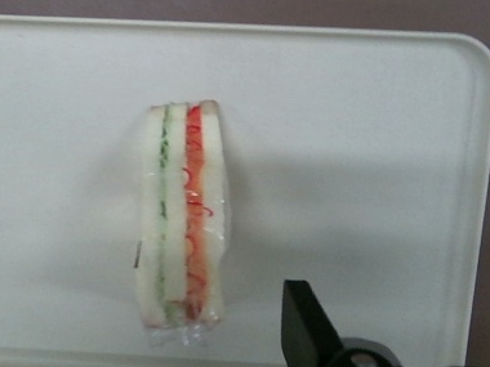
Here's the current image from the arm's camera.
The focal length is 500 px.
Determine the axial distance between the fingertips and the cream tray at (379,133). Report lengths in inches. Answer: The approach depth from the fingertips to the cream tray at (379,133) is about 7.3 inches.
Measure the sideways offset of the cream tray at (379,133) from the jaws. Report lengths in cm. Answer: Compared with the fingertips, the cream tray at (379,133) sits off to the side by 15.4 centimetres to the right.
